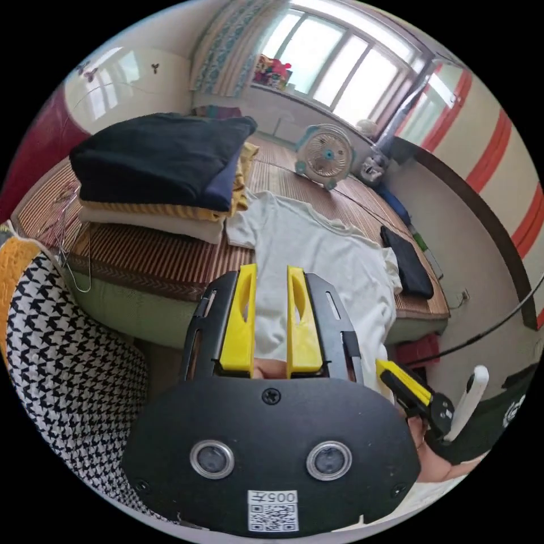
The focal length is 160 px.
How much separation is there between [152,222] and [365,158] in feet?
8.268

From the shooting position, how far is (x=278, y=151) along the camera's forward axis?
1061 mm

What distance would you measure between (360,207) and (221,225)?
3.441ft

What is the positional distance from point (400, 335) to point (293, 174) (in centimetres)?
99.4

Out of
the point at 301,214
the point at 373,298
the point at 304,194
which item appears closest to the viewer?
the point at 373,298

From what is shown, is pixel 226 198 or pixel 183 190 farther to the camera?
pixel 226 198

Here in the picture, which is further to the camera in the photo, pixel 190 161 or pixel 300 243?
pixel 300 243

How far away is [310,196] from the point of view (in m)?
0.720

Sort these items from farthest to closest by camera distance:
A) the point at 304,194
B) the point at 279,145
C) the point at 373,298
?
the point at 279,145, the point at 304,194, the point at 373,298

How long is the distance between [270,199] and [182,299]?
1.402 ft

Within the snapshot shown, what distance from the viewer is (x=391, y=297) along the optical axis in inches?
20.39

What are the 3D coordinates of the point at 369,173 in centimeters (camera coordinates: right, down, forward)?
(123.2, -130.8, 159.4)

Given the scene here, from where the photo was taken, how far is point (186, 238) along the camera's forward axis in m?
0.366

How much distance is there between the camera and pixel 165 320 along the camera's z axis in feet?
0.916

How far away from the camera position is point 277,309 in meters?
0.354

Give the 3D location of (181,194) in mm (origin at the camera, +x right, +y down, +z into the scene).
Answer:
(-123, -107, 176)

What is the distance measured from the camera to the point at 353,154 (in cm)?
72.7

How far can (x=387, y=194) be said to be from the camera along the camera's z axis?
1604mm

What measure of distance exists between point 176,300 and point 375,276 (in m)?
0.671

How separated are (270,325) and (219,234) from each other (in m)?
0.218

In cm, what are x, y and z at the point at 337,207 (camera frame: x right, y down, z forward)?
(35.0, -37.0, 79.0)

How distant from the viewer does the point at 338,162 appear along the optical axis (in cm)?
77.5
